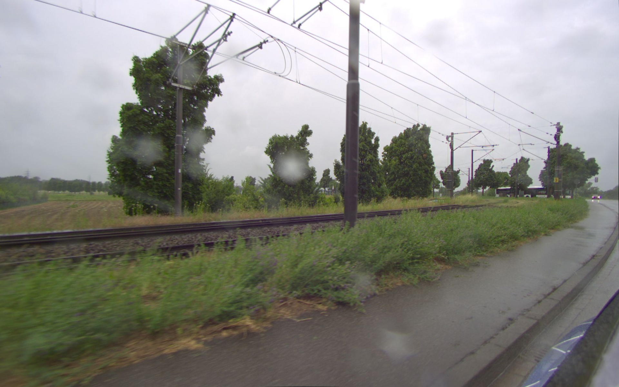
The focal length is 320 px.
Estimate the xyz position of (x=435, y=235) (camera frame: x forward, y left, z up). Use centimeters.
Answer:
(621, -253, -86)

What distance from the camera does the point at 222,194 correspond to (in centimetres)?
3751

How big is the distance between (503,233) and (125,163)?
15.2 m

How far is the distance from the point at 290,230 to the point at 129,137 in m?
10.5

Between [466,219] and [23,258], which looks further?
[466,219]

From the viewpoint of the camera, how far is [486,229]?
23.2ft

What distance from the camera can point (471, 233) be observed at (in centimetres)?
702

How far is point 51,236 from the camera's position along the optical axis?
8291mm

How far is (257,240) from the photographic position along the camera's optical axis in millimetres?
8752

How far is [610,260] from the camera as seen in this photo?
23.4 feet

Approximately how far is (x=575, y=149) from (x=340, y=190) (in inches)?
1391

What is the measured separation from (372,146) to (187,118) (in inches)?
729

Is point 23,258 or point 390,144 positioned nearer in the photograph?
point 23,258

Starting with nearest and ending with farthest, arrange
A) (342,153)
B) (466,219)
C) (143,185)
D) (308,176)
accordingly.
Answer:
(466,219) → (143,185) → (308,176) → (342,153)

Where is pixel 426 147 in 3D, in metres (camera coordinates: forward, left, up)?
(37.73, -14.32, 4.79)

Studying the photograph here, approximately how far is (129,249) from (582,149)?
5362cm

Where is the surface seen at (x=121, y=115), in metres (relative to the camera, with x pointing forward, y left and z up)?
(16.37, 9.43, 3.63)

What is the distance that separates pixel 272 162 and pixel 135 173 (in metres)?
10.1

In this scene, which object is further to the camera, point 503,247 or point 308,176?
point 308,176

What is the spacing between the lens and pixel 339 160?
96.5 feet

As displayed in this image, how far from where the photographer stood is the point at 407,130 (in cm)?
3887

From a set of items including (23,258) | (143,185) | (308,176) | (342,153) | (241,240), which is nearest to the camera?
(23,258)

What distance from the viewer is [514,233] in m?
7.93
